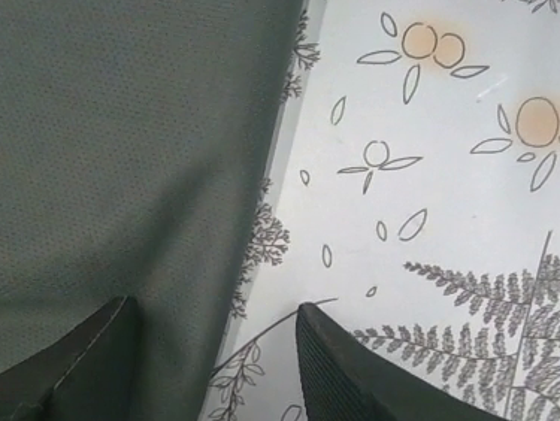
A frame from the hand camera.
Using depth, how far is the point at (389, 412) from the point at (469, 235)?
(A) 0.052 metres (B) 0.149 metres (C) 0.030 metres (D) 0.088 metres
(D) 0.088 metres
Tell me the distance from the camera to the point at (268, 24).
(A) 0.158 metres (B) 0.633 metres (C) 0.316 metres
(A) 0.158 metres
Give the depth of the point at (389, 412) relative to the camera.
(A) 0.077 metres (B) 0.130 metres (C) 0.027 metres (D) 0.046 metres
(A) 0.077 metres
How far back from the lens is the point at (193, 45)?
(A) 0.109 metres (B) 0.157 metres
(B) 0.157 metres
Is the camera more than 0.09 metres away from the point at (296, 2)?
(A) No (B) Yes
(B) Yes
